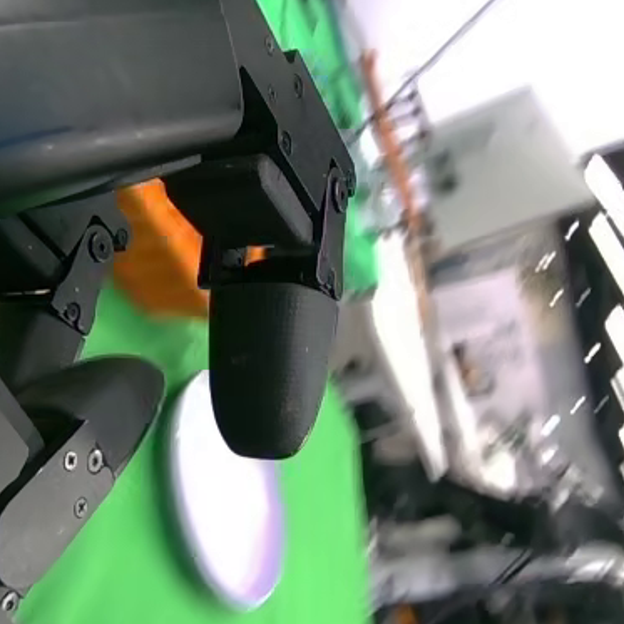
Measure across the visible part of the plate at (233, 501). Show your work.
Real span ≈ 18.8 cm
Edge pixels: (196, 375), (248, 610)
Span in the image = √((248 − 196)² + (610 − 375)²) = 241 px
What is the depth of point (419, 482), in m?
1.982
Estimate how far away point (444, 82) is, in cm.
197.4
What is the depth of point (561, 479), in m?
2.304
